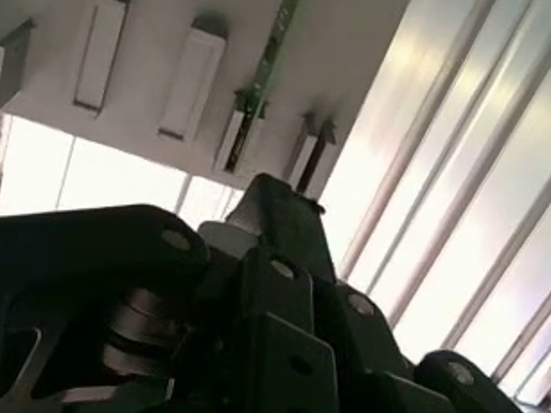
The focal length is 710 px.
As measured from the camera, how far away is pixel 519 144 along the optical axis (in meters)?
0.369

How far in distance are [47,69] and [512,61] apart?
0.222m

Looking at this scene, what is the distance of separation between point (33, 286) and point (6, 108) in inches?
11.21

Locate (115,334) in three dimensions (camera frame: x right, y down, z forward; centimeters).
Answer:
(-2.5, 2.0, 11.0)

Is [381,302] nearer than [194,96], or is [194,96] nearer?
[194,96]

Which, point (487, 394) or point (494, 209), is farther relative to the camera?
point (494, 209)

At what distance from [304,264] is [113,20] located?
0.219 meters

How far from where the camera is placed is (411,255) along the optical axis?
1.315ft

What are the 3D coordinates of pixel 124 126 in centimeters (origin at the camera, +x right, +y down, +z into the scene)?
(-7.5, -3.9, 35.3)

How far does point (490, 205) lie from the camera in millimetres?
386

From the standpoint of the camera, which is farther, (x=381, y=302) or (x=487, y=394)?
(x=381, y=302)

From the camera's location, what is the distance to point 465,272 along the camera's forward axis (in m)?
0.406

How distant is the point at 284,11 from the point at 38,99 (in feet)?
0.415

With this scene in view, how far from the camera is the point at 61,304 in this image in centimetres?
9.7

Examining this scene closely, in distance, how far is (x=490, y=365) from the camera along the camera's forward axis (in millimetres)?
437

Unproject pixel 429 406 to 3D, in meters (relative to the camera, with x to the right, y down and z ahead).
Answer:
(0.022, 0.029, 0.102)

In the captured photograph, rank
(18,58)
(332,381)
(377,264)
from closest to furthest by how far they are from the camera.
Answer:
(332,381) < (18,58) < (377,264)

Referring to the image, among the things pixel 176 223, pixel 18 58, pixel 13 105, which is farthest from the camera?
pixel 13 105

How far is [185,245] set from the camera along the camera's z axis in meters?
0.117

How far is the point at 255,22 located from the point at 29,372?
259 millimetres

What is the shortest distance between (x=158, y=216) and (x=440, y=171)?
278 mm

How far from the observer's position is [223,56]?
337 mm

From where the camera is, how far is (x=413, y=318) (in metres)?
0.420
